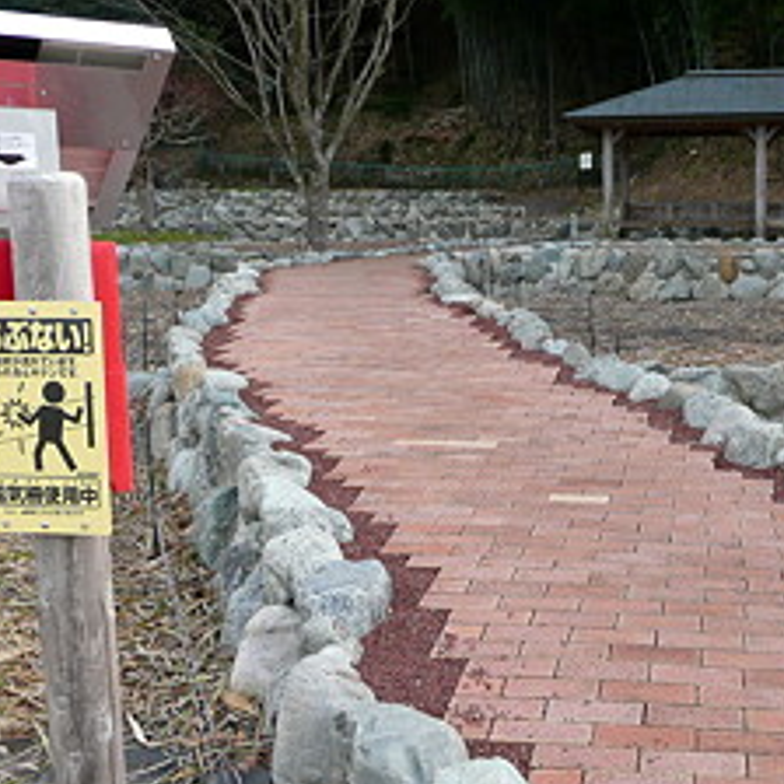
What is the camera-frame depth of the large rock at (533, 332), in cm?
942.6
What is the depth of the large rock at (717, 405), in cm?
664.5
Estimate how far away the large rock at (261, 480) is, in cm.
503.9
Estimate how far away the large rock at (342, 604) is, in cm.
388.9
